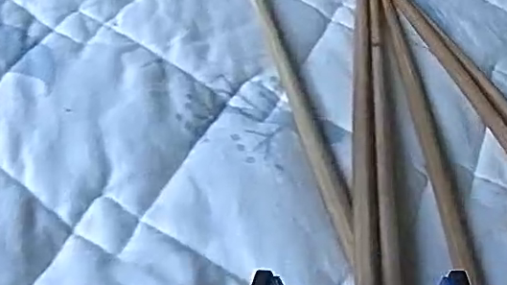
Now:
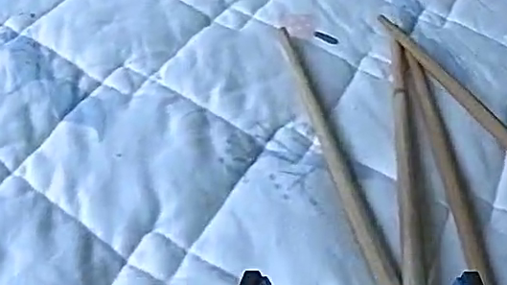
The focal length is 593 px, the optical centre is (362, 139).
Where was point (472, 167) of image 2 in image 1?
[452, 131]
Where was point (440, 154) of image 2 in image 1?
[418, 115]
